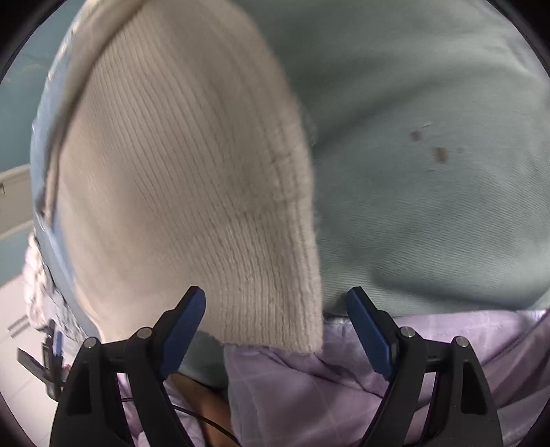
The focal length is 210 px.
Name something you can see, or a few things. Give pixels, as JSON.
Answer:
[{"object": "cream ribbed hem", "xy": [189, 172]}]

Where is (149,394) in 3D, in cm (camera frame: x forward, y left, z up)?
(3.9, 3.6, -4.3)

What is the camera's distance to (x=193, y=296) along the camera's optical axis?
3.67 inches

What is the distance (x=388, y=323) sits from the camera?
0.073 metres

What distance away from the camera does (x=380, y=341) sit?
6.6cm

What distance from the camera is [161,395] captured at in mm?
40

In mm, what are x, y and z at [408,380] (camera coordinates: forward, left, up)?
(45, -39, -43)

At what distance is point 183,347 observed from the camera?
0.242ft

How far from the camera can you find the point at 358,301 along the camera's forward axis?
89mm

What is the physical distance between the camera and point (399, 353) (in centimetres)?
5.9

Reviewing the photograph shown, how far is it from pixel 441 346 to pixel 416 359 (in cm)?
2.2

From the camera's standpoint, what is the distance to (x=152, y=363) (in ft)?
0.177
